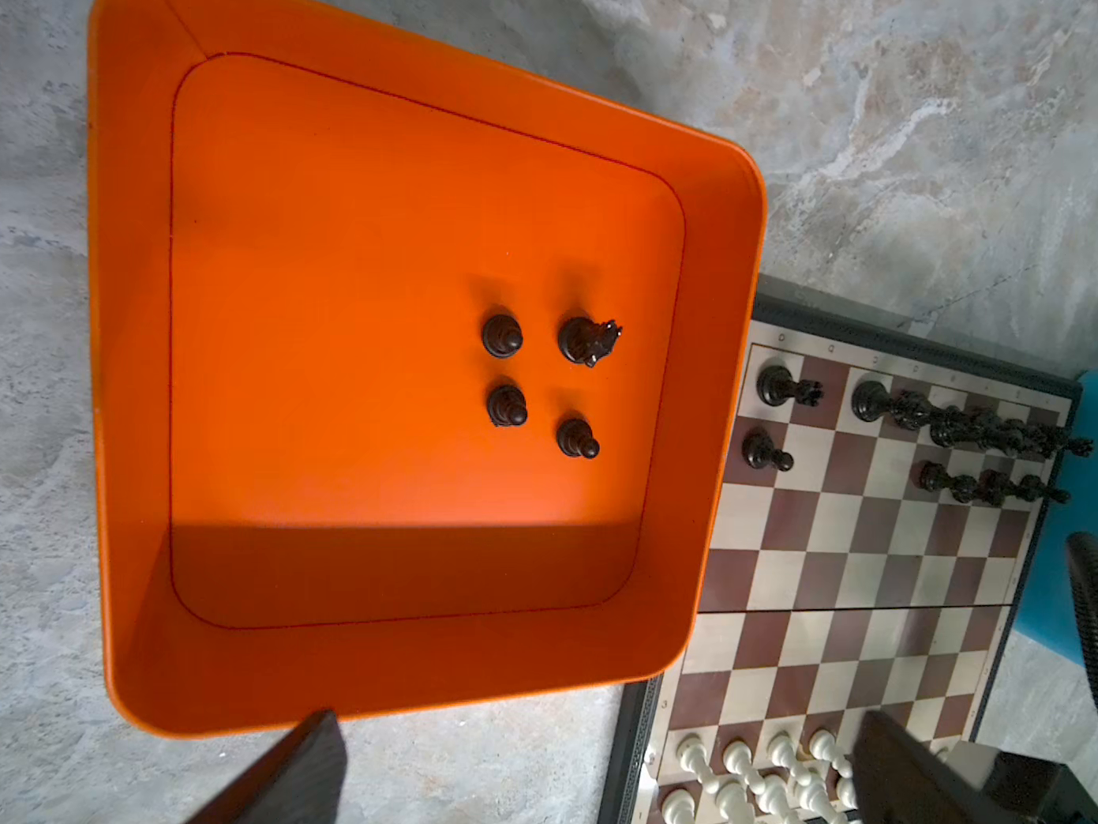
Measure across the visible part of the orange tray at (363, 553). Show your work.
Actual size ≈ 18.4 cm
Edges: (92, 346), (743, 340)
Apparent size = √((743 − 92)² + (346 − 340)²) = 651 px
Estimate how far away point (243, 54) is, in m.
0.165
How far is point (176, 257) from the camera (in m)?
0.169
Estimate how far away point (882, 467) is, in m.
0.291
